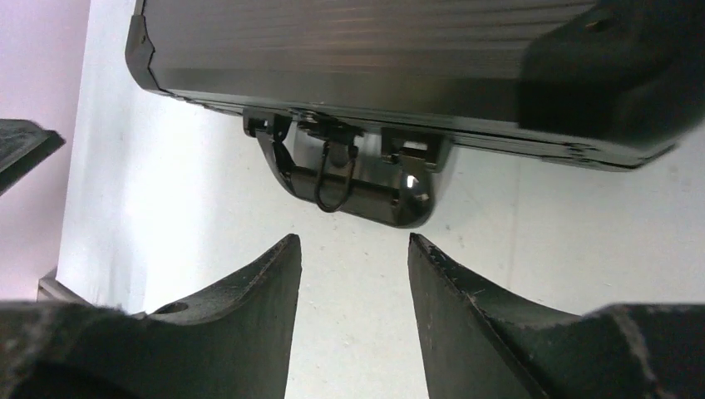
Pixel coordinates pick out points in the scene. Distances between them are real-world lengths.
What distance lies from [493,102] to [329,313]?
200mm

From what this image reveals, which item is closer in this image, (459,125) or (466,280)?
(466,280)

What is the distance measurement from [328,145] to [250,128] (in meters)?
0.066

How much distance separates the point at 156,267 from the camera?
409mm

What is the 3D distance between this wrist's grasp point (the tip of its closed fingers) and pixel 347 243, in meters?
0.115

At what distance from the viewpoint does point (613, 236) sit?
174 mm

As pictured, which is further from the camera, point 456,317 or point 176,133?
point 176,133

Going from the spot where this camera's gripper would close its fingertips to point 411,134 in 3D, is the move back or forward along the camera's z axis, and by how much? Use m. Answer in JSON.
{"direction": "forward", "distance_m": 0.032}

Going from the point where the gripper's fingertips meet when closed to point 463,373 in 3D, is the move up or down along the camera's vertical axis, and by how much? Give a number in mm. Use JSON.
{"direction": "down", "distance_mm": 19}

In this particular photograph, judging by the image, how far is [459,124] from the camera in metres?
0.140

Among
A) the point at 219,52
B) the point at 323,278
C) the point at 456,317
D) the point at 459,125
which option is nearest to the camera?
the point at 456,317

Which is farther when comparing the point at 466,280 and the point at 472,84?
the point at 472,84

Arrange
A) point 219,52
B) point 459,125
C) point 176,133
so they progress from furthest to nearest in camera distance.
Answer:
point 176,133
point 219,52
point 459,125

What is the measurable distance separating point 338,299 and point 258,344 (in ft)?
0.612

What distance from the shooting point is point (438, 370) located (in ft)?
0.315

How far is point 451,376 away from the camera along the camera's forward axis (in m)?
0.083

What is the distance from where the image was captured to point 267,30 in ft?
0.583

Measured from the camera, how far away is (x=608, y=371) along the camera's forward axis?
37 millimetres

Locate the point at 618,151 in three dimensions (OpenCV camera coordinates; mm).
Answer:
(87, -16, 117)

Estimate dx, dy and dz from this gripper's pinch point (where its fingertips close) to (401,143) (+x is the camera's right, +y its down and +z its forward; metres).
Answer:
(0.024, -0.047, 0.038)

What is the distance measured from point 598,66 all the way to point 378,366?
213 millimetres

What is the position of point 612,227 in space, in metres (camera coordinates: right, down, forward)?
(0.127, 0.013, 0.175)

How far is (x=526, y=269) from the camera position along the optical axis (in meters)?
0.195

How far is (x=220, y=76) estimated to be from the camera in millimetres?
201

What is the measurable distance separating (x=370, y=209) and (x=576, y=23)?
0.150 m

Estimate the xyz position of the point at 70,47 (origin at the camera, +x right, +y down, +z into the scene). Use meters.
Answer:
(-0.483, -0.260, 0.600)

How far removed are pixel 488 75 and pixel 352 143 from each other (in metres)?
0.124
